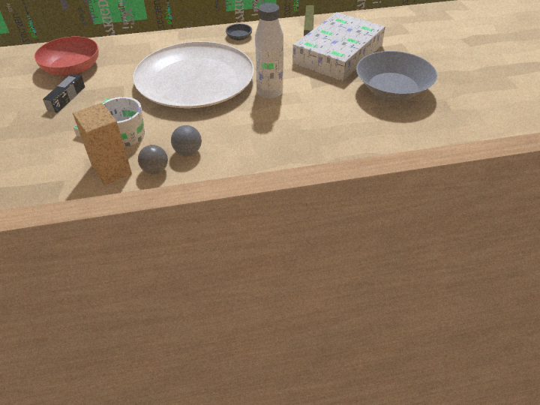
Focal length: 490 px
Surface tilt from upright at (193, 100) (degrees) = 89
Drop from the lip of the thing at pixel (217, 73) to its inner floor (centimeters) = 1.7
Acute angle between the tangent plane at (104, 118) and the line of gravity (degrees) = 90
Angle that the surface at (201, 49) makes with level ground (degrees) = 27
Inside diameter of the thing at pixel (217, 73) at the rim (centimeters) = 19.7
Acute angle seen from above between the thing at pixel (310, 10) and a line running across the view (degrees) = 85
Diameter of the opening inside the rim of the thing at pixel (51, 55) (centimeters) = 10.3
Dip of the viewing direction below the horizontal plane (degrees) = 46
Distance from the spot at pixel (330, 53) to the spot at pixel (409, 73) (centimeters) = 13.6
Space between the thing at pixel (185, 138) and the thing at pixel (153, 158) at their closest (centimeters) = 1.5
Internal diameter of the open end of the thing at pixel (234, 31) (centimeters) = 4.6
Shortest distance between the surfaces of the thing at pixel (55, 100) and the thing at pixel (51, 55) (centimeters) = 1.0
